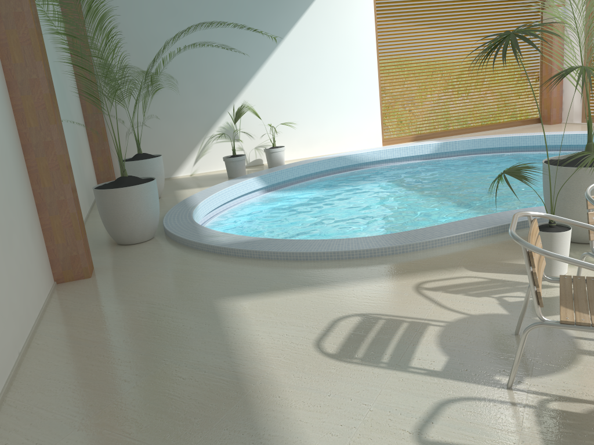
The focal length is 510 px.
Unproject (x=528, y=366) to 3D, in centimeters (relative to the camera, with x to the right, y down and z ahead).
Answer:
(115, 72, 256)

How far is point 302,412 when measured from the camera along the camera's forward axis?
7.85 feet

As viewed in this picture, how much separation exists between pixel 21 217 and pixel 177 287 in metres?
1.27

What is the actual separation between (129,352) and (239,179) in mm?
5477

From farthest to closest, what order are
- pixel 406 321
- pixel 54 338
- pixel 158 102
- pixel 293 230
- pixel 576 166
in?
pixel 158 102, pixel 293 230, pixel 576 166, pixel 54 338, pixel 406 321

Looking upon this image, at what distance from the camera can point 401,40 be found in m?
11.0

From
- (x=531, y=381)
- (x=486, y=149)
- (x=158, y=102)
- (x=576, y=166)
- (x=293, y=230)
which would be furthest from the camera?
(x=486, y=149)

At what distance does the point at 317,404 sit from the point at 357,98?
347 inches

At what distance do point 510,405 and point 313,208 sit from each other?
523cm

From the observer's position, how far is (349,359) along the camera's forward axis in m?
2.80

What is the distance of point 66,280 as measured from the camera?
4.55 meters

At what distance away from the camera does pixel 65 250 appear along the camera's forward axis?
4486mm

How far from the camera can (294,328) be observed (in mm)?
3221

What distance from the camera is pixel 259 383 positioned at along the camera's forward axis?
105 inches

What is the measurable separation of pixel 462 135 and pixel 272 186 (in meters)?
4.92

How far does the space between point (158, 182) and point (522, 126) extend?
843cm

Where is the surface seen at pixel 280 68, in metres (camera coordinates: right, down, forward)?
(-0.32, -2.98, 9.92)

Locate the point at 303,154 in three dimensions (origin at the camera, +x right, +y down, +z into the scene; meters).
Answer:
(0.14, -1.37, 10.44)

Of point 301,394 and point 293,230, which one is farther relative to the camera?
point 293,230

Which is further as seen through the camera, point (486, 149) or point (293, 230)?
point (486, 149)

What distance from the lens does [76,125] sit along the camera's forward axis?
7.75 meters

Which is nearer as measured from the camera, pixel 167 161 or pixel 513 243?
pixel 513 243

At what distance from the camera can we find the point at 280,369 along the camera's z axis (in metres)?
2.77
